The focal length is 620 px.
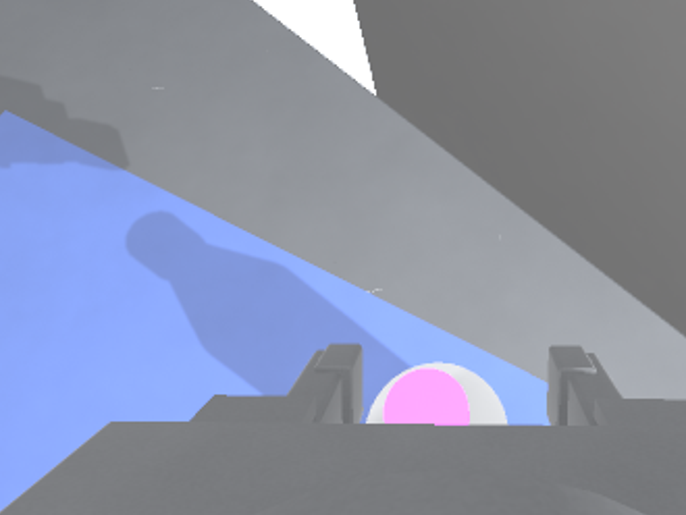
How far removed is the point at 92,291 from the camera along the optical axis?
46.4cm

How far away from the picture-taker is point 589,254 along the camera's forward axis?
96.6 cm

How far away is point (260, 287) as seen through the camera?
17.25 inches

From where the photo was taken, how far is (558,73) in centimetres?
70.3

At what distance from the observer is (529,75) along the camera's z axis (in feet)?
2.477

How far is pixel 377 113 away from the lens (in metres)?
0.482

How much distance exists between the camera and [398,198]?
0.446 meters

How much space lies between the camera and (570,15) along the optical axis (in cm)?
61.7

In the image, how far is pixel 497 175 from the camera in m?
1.034
